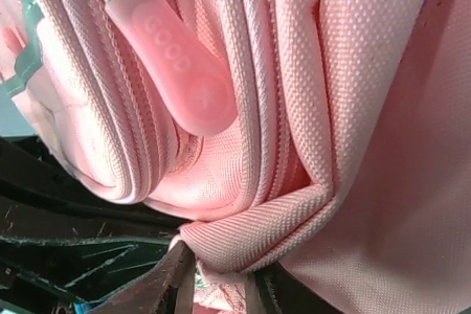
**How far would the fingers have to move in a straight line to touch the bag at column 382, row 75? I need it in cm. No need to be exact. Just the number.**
9

